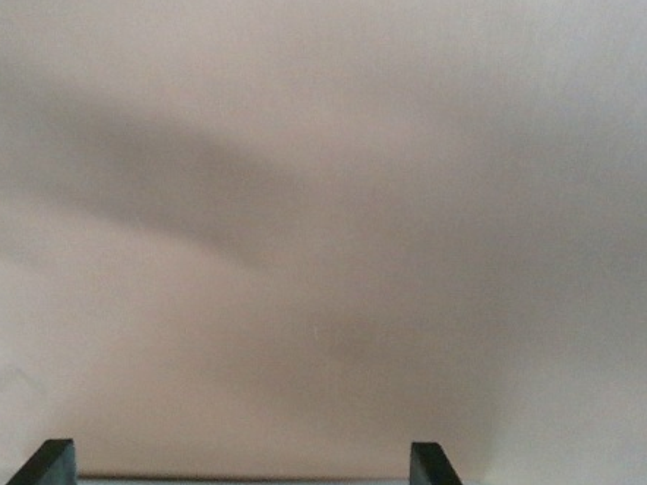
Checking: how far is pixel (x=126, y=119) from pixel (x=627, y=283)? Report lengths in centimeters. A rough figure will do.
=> 22 centimeters
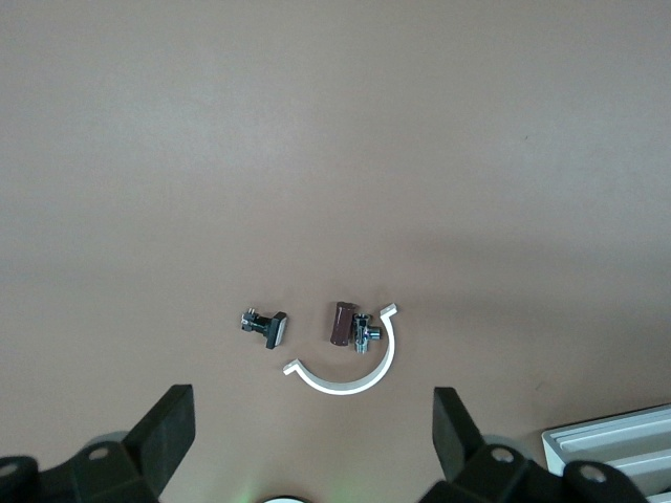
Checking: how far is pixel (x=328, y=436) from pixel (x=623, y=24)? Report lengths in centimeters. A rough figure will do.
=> 74 centimeters
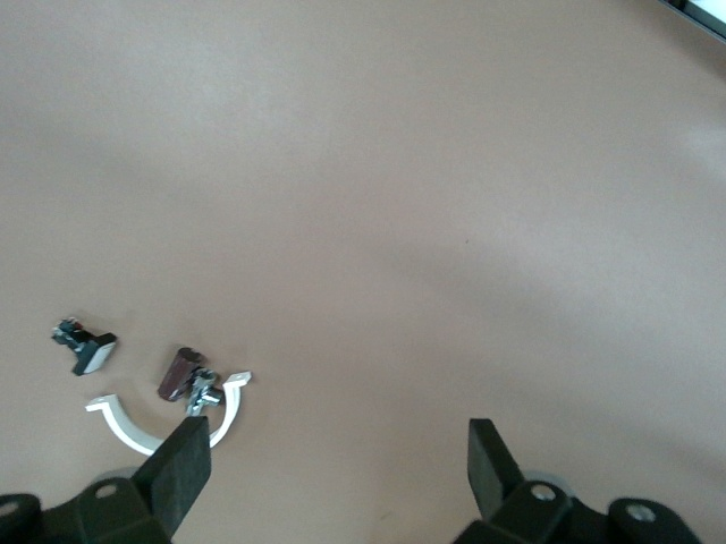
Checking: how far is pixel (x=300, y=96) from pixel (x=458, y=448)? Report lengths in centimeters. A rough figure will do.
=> 47 centimeters
